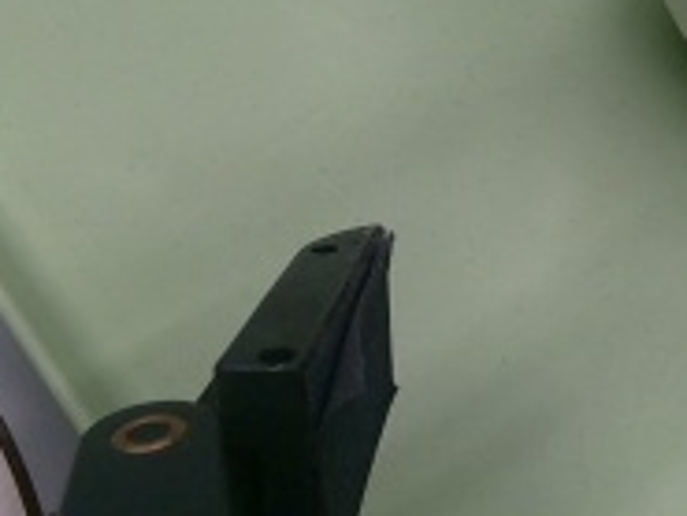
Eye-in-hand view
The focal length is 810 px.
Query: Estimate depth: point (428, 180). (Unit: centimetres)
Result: 23.0 centimetres.
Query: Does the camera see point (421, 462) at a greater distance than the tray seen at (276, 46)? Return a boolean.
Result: False
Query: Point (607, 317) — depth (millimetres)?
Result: 221 millimetres.
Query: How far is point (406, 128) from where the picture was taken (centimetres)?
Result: 23.5 centimetres.
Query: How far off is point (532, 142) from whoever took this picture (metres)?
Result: 0.238 metres.
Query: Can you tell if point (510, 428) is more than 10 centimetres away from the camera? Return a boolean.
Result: True
